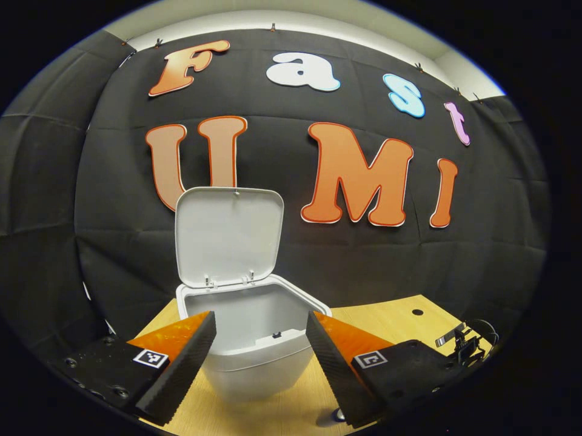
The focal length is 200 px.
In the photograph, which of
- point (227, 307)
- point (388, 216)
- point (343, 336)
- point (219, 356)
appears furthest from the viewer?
point (388, 216)

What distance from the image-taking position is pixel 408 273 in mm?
670

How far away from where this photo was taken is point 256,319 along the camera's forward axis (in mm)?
419

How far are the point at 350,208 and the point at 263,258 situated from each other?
302mm

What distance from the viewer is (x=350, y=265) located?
61.6 cm

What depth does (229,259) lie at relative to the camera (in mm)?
353

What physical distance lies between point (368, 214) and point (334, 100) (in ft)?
1.345

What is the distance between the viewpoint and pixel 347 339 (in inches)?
3.72

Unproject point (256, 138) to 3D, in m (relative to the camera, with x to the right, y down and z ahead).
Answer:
(-0.086, -0.241, 0.475)

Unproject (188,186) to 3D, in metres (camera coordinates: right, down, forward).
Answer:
(-0.281, -0.101, 0.478)

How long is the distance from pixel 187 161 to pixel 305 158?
0.325m

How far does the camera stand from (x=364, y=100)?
0.490 meters

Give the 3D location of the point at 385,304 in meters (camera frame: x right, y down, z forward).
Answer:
(0.431, 0.419, 0.703)

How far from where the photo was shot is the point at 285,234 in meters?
0.550

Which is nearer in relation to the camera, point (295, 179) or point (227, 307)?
point (227, 307)

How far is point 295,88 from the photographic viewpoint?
0.467 m

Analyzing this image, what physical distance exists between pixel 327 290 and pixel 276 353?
47.3 centimetres

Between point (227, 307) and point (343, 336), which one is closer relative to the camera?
point (343, 336)

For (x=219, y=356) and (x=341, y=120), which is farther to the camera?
(x=341, y=120)

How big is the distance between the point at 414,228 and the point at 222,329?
0.702 m

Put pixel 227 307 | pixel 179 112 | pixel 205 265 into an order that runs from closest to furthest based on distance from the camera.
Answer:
pixel 205 265, pixel 227 307, pixel 179 112

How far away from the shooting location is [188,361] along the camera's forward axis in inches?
2.56

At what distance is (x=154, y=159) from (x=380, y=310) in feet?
3.345
